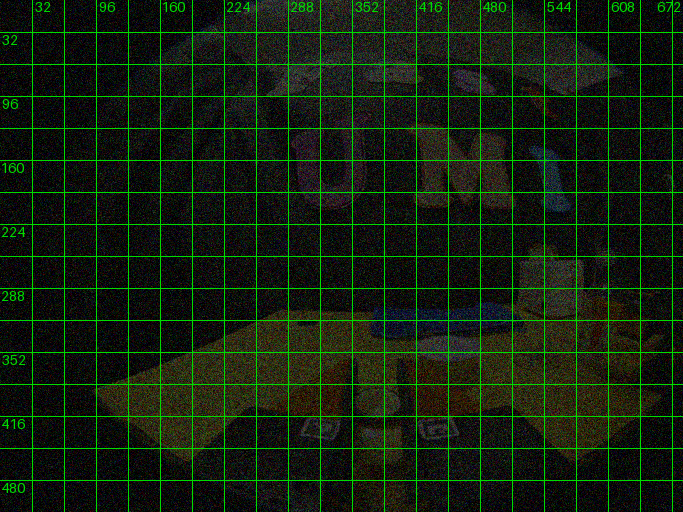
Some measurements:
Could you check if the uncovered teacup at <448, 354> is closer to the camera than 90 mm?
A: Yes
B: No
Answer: B
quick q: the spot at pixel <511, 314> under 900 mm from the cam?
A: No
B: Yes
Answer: B
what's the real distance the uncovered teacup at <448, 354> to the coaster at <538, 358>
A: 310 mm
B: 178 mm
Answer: B
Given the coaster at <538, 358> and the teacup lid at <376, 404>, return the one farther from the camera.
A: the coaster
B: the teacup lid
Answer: A
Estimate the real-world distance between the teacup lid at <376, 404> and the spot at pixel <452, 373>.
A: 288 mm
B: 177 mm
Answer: B
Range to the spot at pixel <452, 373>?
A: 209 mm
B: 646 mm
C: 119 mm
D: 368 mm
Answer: A
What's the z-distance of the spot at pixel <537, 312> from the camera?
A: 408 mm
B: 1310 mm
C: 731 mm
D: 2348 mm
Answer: A
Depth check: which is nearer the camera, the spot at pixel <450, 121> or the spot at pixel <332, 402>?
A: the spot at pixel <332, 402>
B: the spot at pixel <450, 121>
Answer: A
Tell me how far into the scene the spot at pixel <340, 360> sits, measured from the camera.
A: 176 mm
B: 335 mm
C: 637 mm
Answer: B
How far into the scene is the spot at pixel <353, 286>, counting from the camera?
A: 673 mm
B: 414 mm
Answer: A
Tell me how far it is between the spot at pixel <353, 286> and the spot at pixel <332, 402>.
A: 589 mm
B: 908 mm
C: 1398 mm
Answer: A
